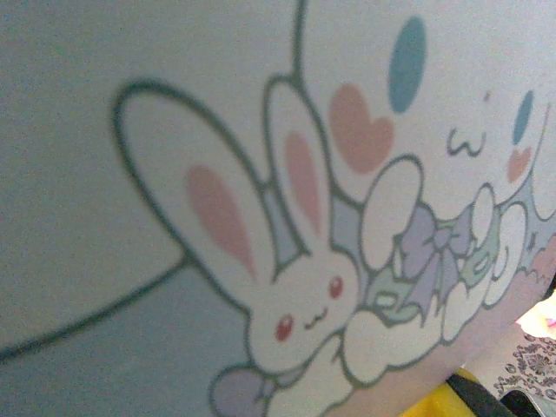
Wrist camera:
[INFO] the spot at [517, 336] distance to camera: 55cm.
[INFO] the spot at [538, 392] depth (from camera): 52cm.
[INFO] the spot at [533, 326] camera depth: 42cm.
